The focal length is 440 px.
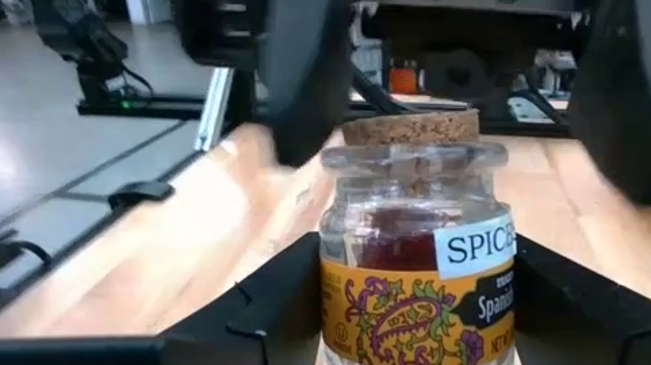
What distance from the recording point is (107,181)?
94.97 inches

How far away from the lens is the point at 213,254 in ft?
1.21

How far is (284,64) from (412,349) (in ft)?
0.18

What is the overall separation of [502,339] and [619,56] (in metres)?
0.06

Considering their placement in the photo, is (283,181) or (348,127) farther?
(283,181)

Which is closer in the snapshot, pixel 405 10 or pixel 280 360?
pixel 280 360

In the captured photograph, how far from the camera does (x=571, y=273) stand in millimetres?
76

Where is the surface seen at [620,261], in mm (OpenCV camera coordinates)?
(231, 62, 323)

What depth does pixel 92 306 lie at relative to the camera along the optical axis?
32.3 centimetres

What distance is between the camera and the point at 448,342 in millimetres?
80

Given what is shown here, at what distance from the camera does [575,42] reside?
12.0 centimetres

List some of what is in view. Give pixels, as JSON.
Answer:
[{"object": "glass spice jar", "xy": [416, 283]}]

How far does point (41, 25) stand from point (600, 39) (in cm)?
75.4

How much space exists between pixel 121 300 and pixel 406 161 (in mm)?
303

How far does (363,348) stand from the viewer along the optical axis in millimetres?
84

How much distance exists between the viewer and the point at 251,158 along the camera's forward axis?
54.7 centimetres

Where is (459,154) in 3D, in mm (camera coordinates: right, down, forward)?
(26, -5, 82)

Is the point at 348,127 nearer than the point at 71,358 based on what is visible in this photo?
No
